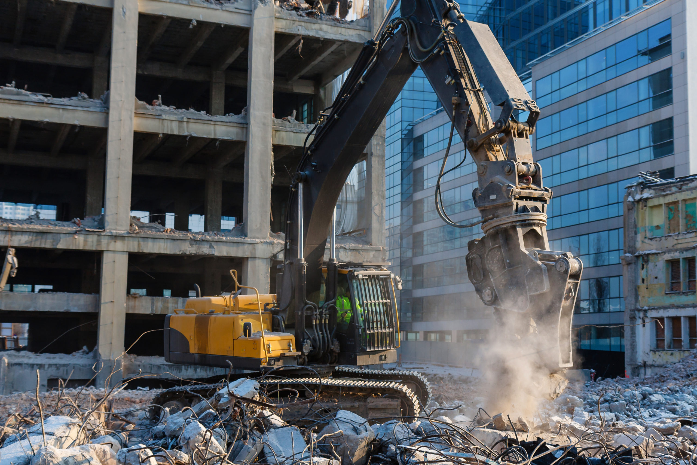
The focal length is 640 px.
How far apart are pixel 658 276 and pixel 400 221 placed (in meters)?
34.4

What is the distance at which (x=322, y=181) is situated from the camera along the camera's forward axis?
10.2 metres

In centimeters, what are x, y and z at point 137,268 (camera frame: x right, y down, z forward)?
(-901, 152, 2711)

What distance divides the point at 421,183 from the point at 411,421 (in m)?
50.5

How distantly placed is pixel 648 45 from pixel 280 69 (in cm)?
2291

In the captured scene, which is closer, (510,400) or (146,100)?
(510,400)

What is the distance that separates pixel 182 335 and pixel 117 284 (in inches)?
406

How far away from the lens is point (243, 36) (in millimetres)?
22969

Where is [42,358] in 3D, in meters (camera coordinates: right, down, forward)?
(-9.48, 3.91, 19.72)

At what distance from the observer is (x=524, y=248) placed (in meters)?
6.53

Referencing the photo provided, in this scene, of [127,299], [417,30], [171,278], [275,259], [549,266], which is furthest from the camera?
[171,278]

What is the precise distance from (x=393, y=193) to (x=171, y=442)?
55.2 meters

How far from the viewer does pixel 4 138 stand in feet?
79.5

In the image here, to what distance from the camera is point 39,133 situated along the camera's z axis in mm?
23312

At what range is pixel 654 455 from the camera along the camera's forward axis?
22.3 ft

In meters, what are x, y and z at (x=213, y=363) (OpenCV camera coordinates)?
(-2.14, 2.07, 10.05)

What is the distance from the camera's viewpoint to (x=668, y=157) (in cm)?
3506

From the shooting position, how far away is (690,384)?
18.3 m

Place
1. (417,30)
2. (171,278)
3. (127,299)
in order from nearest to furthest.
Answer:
1. (417,30)
2. (127,299)
3. (171,278)

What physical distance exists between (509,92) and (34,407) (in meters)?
6.85

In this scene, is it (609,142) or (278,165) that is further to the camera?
(609,142)

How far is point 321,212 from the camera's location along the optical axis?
33.9 ft
